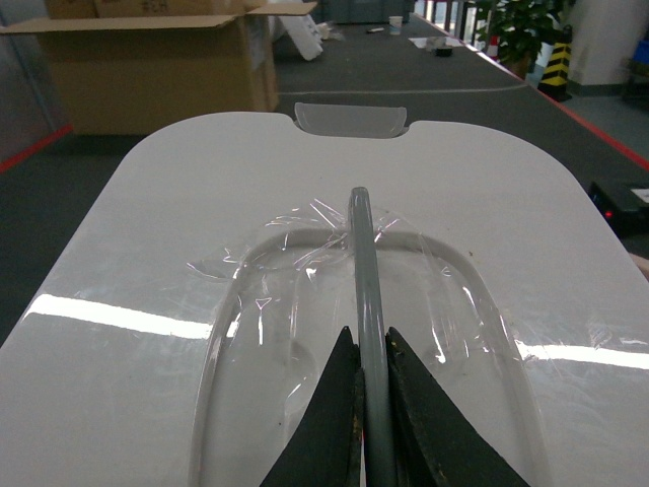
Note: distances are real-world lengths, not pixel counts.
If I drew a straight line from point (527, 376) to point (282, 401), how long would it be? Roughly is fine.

Around 8 cm.

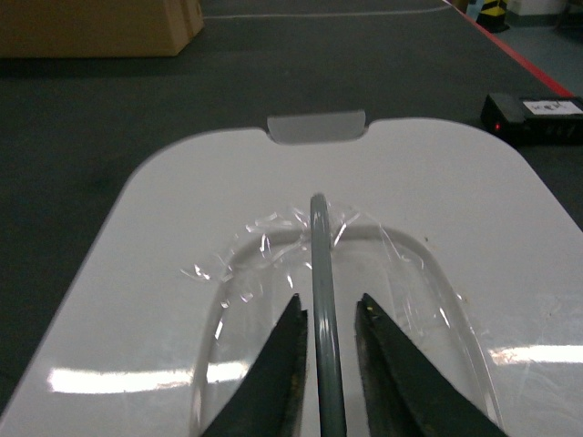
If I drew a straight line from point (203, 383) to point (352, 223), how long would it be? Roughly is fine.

Around 9 cm.

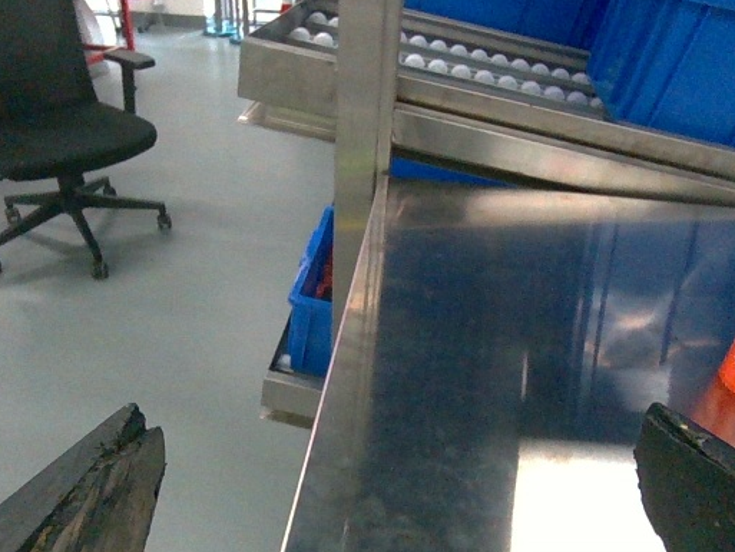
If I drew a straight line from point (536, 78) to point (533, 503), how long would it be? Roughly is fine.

Around 83 cm.

